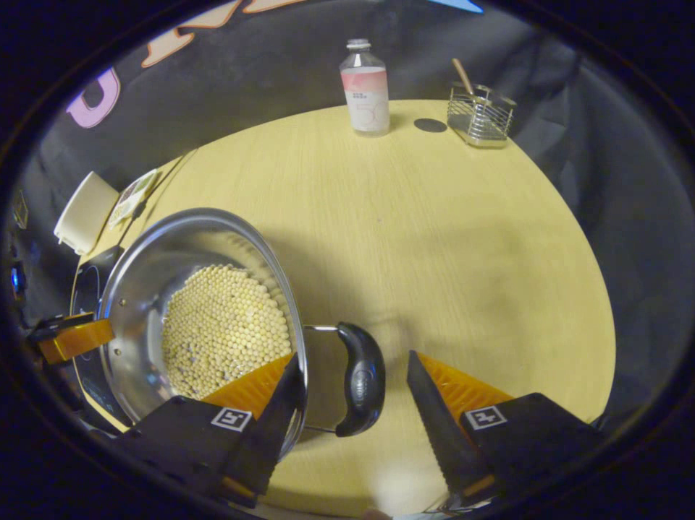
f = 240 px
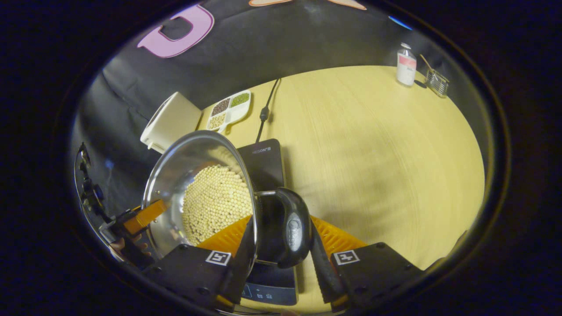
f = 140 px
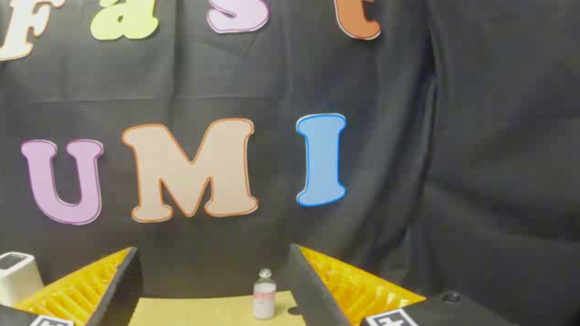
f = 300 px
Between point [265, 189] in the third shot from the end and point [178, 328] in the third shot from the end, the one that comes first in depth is point [178, 328] in the third shot from the end.
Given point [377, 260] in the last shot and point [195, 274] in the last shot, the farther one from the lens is point [377, 260] in the last shot.
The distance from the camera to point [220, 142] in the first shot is forty centimetres.
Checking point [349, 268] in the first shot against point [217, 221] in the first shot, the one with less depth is point [217, 221] in the first shot.
